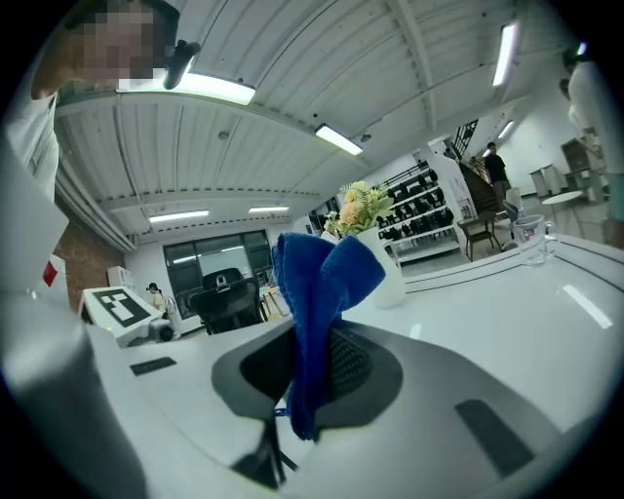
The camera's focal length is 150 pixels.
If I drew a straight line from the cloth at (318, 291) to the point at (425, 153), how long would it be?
Somewhere around 4.01 meters.
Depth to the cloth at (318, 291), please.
It's 0.09 meters away.
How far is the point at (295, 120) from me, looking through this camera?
Roughly 1.69 meters.
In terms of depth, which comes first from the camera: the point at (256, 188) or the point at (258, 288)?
Should be the point at (258, 288).
